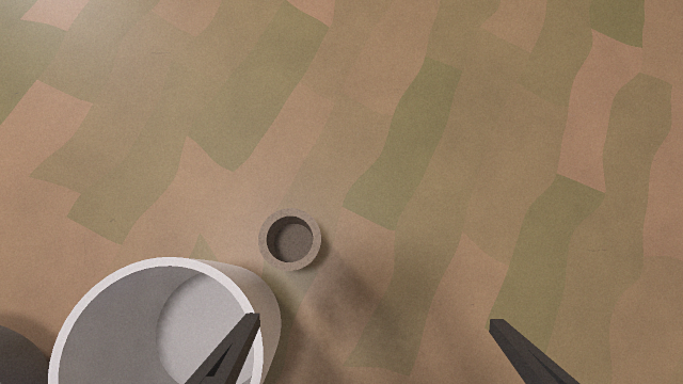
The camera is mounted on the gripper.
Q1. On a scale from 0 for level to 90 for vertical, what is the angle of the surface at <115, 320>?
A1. Around 89°.

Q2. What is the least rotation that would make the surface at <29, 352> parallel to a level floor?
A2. Around 72°.

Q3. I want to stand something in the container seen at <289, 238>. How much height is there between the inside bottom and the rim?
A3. Around 3.2 centimeters.

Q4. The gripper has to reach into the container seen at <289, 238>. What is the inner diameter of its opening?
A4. Around 2.7 centimeters.

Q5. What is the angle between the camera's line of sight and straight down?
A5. Around 13°.

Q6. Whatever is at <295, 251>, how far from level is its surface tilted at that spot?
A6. Around 0°.

